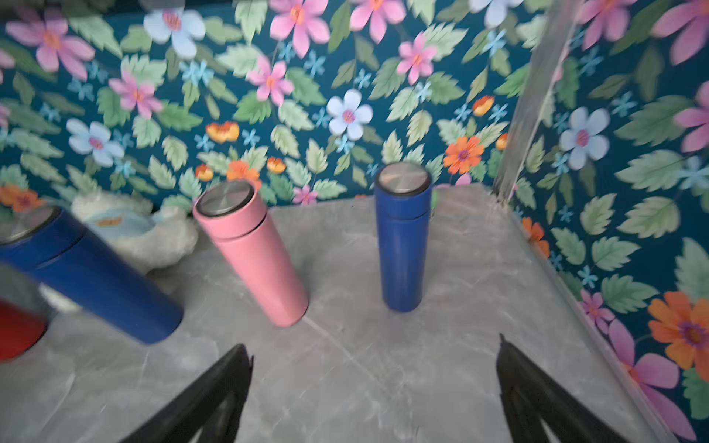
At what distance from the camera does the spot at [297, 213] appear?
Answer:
About 57.6cm.
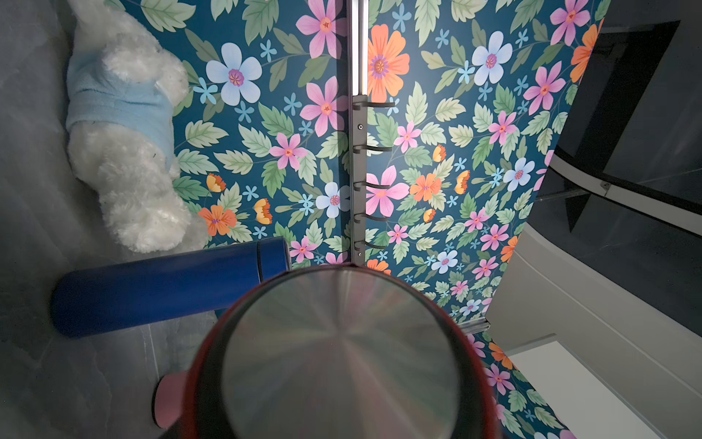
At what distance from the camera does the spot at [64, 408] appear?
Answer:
About 22.2cm.
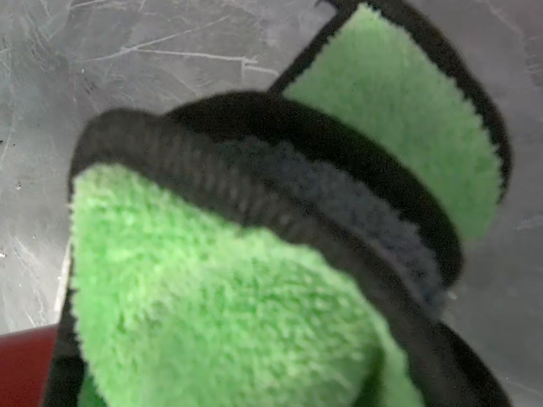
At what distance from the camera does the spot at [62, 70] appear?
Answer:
About 29.4cm.
